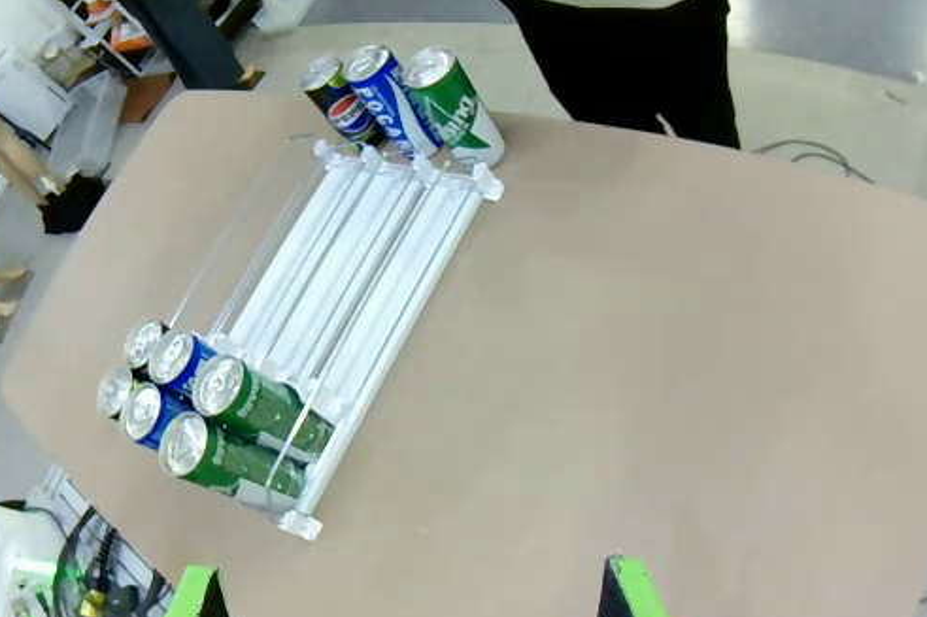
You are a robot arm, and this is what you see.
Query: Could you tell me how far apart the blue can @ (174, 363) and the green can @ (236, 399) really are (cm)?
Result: 8.4
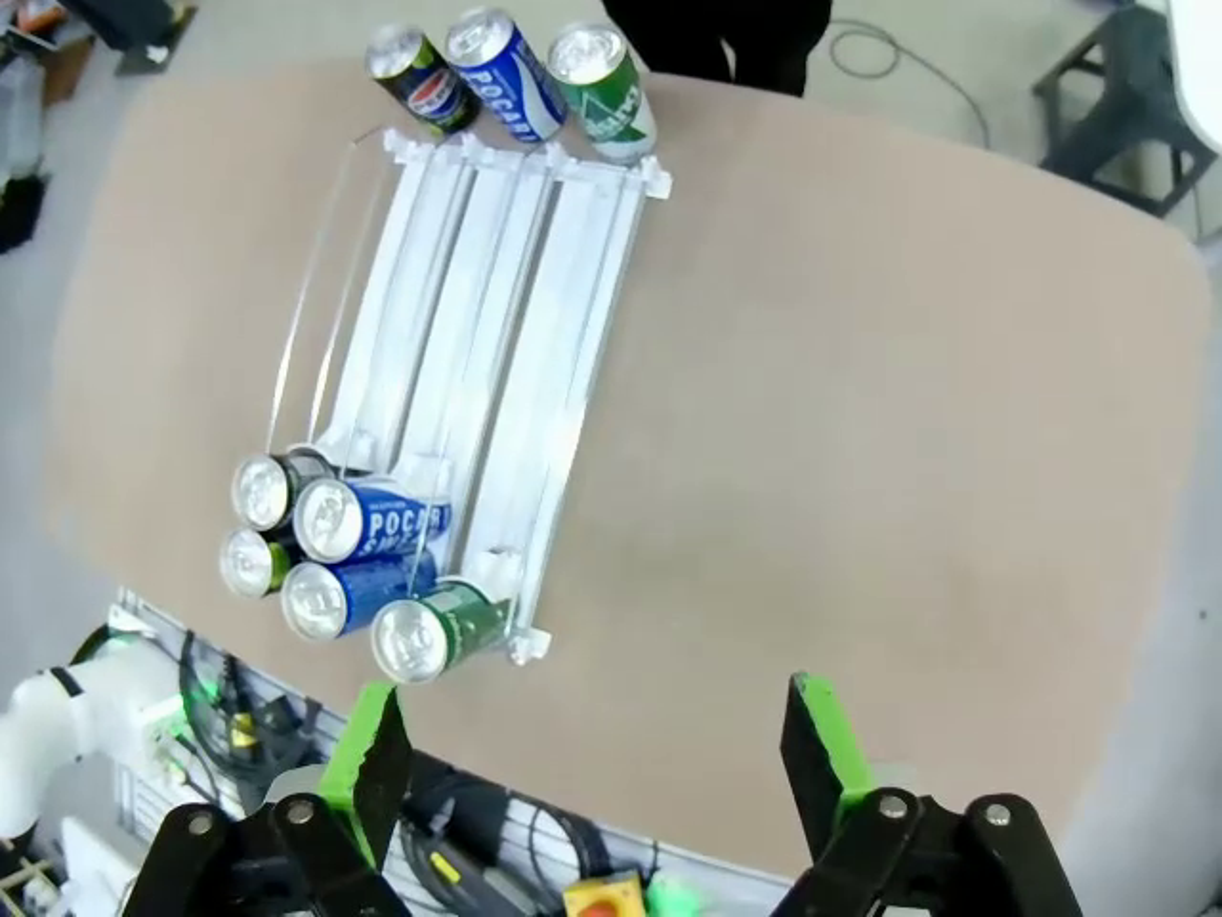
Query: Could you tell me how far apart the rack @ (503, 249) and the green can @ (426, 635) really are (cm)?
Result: 30.2
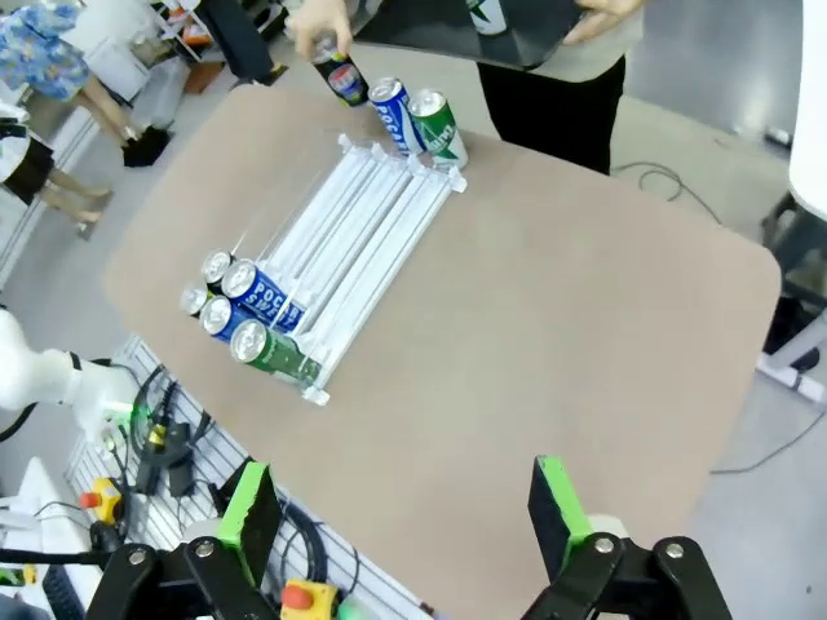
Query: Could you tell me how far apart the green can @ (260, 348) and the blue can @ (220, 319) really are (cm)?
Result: 8.1
